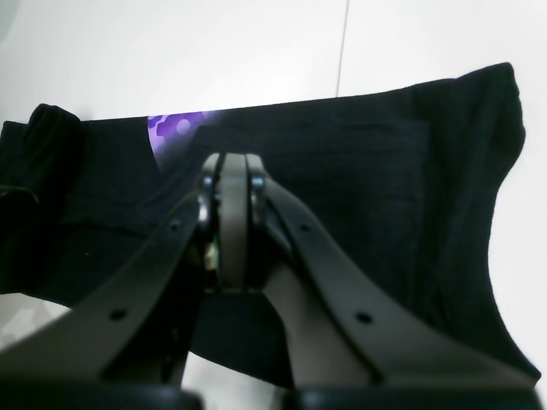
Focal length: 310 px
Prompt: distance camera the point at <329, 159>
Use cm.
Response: 20.3 cm

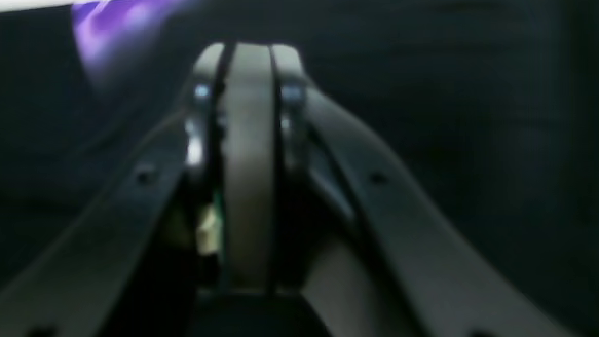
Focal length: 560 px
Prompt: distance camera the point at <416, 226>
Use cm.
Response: 7.7 cm

